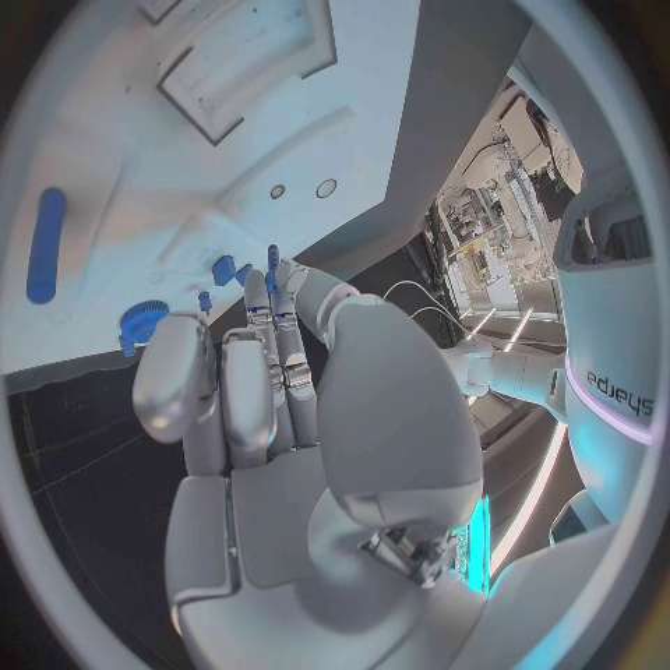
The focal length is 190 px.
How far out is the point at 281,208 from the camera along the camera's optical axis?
0.158m

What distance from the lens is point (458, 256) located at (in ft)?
9.502

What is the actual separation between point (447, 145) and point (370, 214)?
5.79 inches

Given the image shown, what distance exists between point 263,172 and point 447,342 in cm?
76.7

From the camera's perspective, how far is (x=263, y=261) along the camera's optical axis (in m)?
0.226

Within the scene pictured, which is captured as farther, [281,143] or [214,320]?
[214,320]

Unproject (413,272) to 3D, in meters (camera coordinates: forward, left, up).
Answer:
(0.668, -0.327, 0.191)

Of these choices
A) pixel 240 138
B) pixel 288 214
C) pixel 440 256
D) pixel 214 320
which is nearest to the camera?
pixel 240 138

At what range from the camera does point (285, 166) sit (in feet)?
0.385

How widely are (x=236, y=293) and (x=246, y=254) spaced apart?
95mm

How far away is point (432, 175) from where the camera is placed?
0.237m

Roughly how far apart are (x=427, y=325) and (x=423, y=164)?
0.564 metres

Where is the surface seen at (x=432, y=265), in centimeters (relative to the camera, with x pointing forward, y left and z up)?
(65.4, -40.3, 21.6)

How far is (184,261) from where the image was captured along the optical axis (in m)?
0.138

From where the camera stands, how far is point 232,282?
0.744 feet

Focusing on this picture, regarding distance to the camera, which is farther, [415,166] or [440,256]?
[440,256]

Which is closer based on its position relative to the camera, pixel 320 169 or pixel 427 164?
pixel 320 169

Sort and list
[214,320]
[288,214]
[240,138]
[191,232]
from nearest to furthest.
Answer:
[240,138] → [191,232] → [288,214] → [214,320]

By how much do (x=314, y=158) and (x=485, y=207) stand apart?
157.23 inches

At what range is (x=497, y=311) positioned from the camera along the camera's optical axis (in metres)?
3.116

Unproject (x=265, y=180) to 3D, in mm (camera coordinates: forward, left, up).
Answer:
(119, 47, 93)

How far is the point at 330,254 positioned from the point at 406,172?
195 mm

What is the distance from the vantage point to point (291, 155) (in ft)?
0.363
